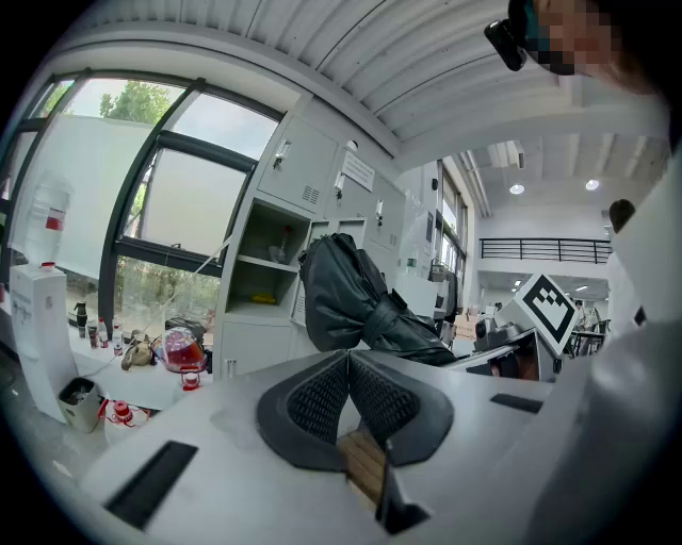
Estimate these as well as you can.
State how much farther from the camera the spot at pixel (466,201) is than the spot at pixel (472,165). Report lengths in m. About 1.232 meters
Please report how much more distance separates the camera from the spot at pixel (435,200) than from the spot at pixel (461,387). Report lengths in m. About 2.310 meters
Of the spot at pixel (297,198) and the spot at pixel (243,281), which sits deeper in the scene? The spot at pixel (243,281)
